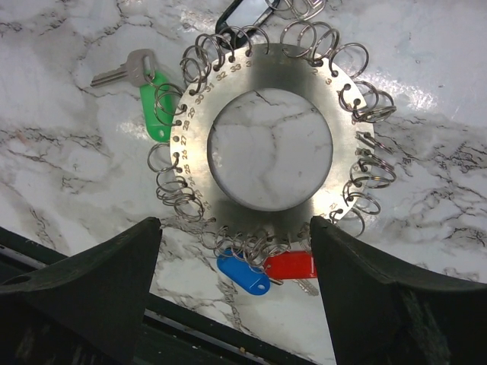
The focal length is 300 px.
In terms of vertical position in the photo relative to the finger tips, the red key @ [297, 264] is further down.
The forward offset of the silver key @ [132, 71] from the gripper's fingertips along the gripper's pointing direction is 114 millimeters.
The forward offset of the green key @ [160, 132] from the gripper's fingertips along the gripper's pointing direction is 87 millimeters.
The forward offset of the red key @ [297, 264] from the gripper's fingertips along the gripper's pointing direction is 18 millimeters.
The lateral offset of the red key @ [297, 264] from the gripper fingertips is 46 millimeters to the right.
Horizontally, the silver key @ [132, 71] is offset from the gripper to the left.
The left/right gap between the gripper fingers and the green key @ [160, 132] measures 55 millimeters to the left.
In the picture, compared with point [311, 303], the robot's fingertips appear higher.
